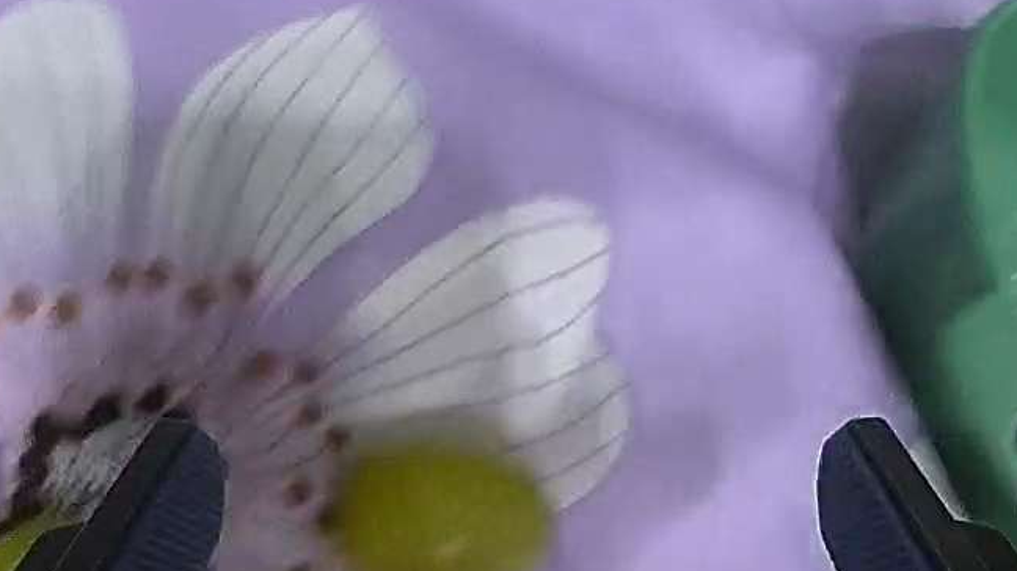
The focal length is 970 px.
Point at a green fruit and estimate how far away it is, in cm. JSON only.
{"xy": [424, 520], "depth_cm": 18.2}
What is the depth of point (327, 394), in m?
0.201
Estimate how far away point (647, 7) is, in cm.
31.7
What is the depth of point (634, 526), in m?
0.221
